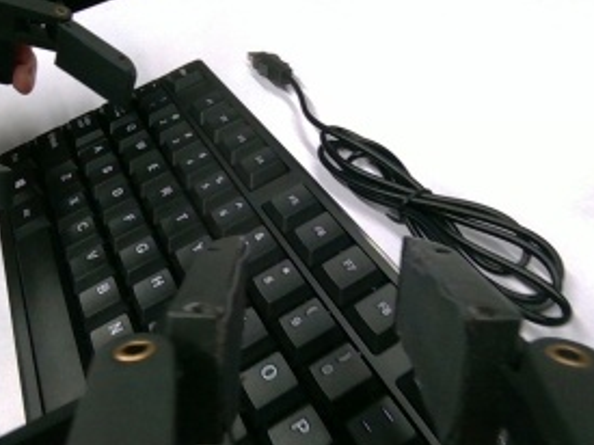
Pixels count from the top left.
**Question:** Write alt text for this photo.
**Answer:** A black keyboard and its bundled cable lie on a white surface beneath dark gripper fingers.

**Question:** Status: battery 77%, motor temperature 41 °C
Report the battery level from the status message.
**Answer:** The battery level is 77%.

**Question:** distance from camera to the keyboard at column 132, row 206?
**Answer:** around 19.6 cm

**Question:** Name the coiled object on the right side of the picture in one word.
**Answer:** Cable

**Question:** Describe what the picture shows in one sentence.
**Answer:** Dark gripper jaws reach over a black computer keyboard with white lettering, next to a bundled black cord on a white surface, with part of another dark device and a fingertip at the upper left.

